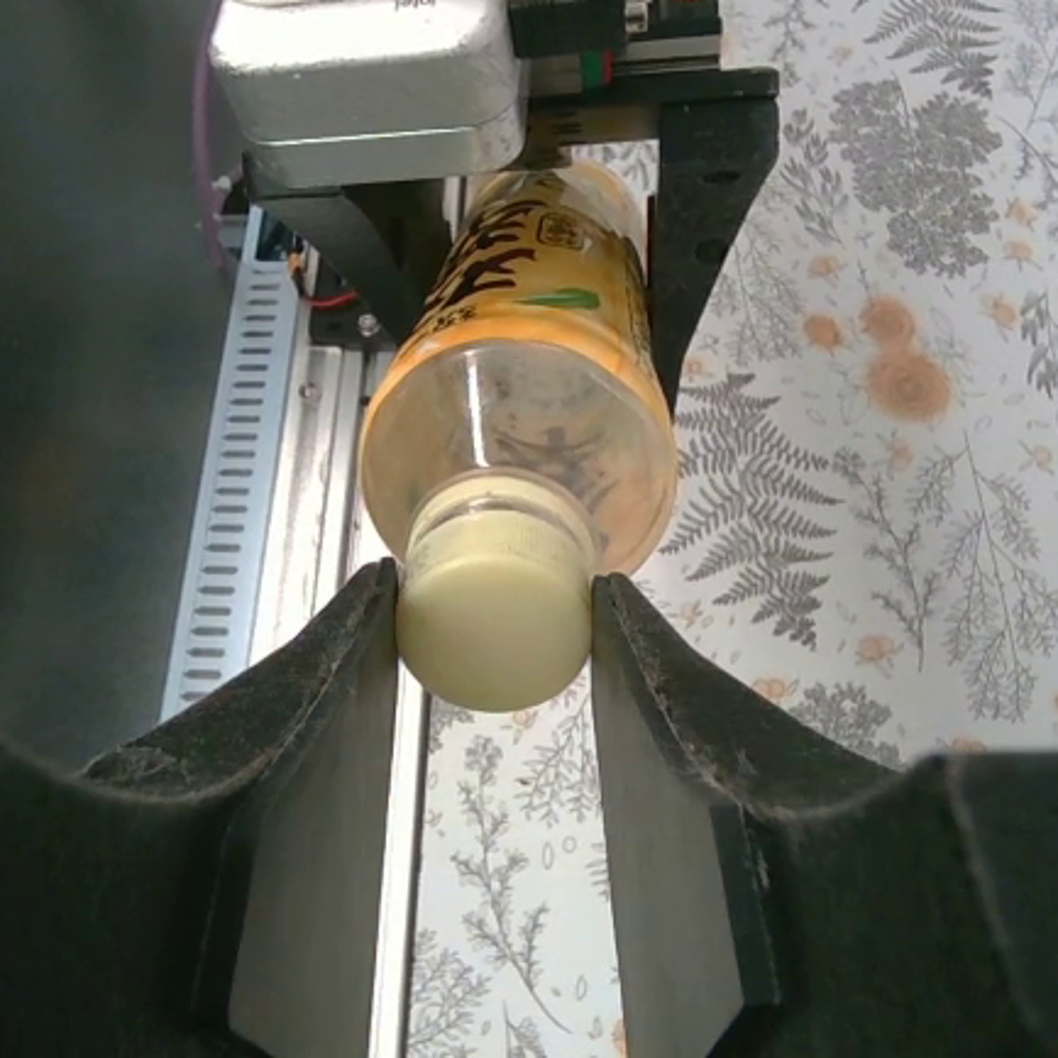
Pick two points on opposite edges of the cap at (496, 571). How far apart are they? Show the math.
Physical size ≈ 3.6 cm
Opposite edges: (489, 710), (501, 476)
Size in pixels = √((501 - 489)² + (710 - 476)²) = 234 px
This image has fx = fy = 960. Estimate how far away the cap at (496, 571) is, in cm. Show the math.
Depth = focal length × physical size / size in pixels = 960 × 3.6 / 234 = 14.8 cm
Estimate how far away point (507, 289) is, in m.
0.182
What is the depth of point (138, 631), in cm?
49.2
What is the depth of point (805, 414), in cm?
53.0
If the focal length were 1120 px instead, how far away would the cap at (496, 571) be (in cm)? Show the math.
Depth = focal length × physical size / size in pixels = 1120 × 3.6 / 234 = 17.2 cm
